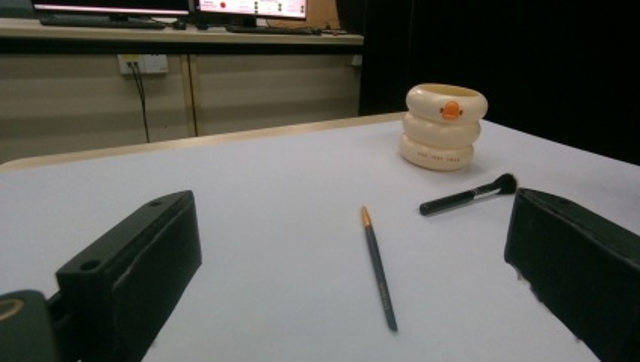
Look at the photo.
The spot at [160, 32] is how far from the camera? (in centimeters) 128.3
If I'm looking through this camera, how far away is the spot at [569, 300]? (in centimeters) 7.2
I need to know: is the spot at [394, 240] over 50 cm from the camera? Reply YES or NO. NO
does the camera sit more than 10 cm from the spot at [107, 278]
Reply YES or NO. NO
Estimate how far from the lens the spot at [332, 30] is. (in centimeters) 192.0
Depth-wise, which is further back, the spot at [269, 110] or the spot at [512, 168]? spot at [269, 110]
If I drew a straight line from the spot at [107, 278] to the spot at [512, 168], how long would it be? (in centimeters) 51.0
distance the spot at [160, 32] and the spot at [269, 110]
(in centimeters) 59.8
